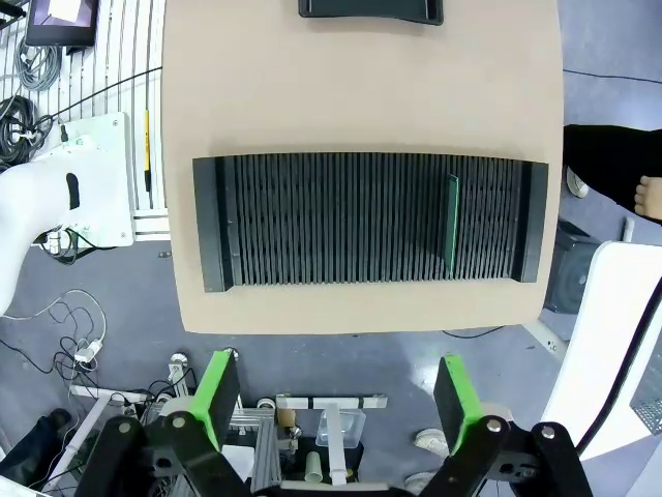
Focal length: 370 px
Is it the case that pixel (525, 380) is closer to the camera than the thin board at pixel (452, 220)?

No

